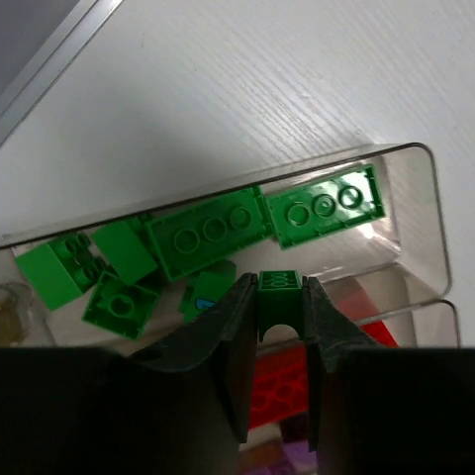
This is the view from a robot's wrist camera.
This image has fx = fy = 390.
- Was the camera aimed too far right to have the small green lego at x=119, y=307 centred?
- yes
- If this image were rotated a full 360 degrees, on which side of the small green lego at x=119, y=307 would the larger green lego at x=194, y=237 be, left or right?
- right
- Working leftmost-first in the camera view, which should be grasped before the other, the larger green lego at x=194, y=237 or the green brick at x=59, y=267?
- the green brick
